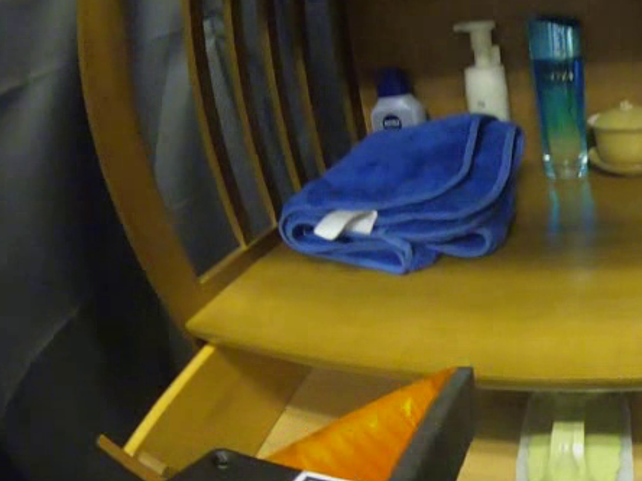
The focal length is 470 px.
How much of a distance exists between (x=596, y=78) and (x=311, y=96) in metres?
0.351

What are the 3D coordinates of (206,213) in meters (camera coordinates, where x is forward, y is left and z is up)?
(1.197, 0.304, 0.067)

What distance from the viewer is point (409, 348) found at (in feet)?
0.976

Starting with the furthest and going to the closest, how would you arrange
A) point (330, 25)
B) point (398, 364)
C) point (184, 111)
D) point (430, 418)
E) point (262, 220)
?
point (184, 111)
point (330, 25)
point (262, 220)
point (398, 364)
point (430, 418)

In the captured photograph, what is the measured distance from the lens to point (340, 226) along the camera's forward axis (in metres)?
0.391

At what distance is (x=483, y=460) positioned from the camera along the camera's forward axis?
0.322 meters

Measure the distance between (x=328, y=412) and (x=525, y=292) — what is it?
243 mm

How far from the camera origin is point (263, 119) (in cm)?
50.3

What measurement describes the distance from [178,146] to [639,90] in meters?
1.015

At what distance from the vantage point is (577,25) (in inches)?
15.48

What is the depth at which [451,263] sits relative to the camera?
376mm

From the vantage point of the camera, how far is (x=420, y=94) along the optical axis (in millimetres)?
597

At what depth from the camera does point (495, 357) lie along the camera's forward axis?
261mm

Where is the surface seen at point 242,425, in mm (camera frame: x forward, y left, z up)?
(409, 95, -188)

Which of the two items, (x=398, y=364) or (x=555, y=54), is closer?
(x=398, y=364)

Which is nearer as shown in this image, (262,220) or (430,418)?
(430,418)

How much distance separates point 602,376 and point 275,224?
14.81 inches
